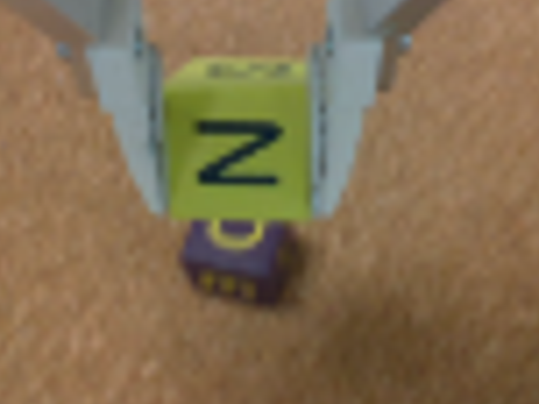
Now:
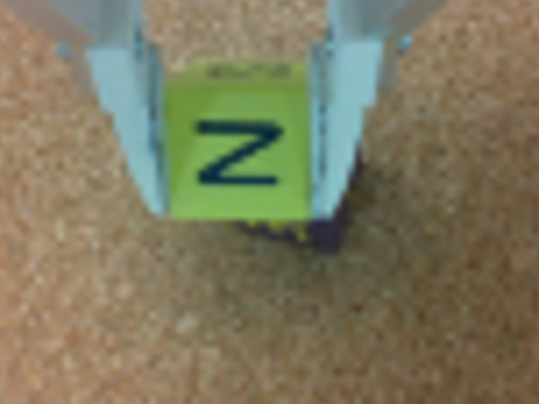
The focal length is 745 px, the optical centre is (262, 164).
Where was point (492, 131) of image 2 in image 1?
[400, 206]
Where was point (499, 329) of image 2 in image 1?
[406, 357]
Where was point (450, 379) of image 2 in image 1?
[368, 397]
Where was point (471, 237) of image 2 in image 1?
[384, 286]
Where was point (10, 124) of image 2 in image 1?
[6, 198]
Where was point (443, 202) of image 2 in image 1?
[362, 259]
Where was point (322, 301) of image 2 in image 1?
[267, 338]
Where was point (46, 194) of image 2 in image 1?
[35, 255]
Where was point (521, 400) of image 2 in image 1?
out of view
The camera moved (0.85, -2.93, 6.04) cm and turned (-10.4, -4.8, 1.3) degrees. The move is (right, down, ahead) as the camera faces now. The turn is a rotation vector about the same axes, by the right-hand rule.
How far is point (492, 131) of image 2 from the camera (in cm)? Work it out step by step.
In image 1: (400, 206)
Lens distortion: small
With the camera's turn undone = (400, 206) rotated by (10.4, 4.8, -1.3) degrees = (466, 66)
Parallax in y = 66 − 131 = -65 px
Pixels from centre = 66 − 164 = -98 px
Depth = (focal length × move down − pixels from centre × move ahead) / parallax = (745 × (-2.93) − (-98) × 6.04) / (-65) = (-2182.85 − (-591.92)) / (-65) = -1590.93 / (-65) = 24.5 cm
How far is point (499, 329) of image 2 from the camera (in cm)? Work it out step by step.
In image 1: (406, 357)
Lens distortion: small
With the camera's turn undone = (406, 357) rotated by (10.4, 4.8, -1.3) degrees = (470, 216)
Parallax in y = 216 − 329 = -113 px
Pixels from centre = 216 − 164 = 52 px
Depth = (focal length × move down − pixels from centre × move ahead) / parallax = (745 × (-2.93) − 52 × 6.04) / (-113) = (-2182.85 − 314.08) / (-113) = -2496.93 / (-113) = 22.1 cm
